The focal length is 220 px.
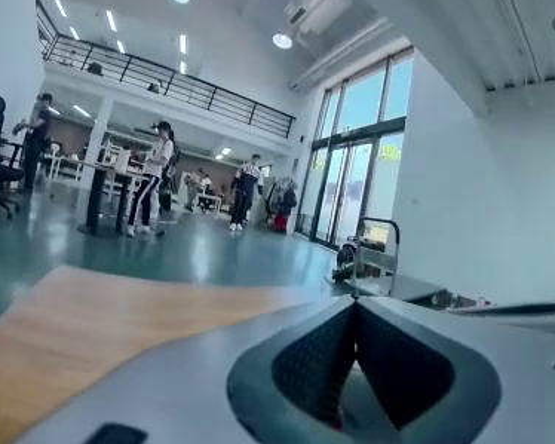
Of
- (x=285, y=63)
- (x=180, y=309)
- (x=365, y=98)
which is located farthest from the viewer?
(x=285, y=63)

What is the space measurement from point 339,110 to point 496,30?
4540 millimetres

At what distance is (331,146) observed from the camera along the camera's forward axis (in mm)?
5206

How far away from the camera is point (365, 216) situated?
397.8cm

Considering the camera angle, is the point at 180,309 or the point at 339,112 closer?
the point at 180,309

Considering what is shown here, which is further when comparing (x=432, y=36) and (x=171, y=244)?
(x=171, y=244)

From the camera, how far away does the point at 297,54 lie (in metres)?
5.781

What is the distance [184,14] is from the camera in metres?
4.740

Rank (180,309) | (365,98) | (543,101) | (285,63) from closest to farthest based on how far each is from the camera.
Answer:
1. (180,309)
2. (543,101)
3. (365,98)
4. (285,63)

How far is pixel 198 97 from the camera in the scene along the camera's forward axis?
5965 mm

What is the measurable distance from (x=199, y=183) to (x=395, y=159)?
23.018 feet

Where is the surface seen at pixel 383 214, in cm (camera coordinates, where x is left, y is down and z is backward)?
(-180.9, -9.2, -358.1)

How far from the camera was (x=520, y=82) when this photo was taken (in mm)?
1166

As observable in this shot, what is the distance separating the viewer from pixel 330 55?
461.4cm

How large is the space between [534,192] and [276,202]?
18.965ft

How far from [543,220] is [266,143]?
6794mm

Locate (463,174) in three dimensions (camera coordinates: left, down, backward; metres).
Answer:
(-2.213, -0.523, -2.031)

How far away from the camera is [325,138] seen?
550.1cm

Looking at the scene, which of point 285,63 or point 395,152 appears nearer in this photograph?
point 395,152

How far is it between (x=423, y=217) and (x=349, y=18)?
4.863 meters

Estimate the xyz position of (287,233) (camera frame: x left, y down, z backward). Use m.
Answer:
(-0.253, 0.326, -6.234)

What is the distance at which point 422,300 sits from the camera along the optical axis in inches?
80.51

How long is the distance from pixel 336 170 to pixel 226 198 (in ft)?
17.475
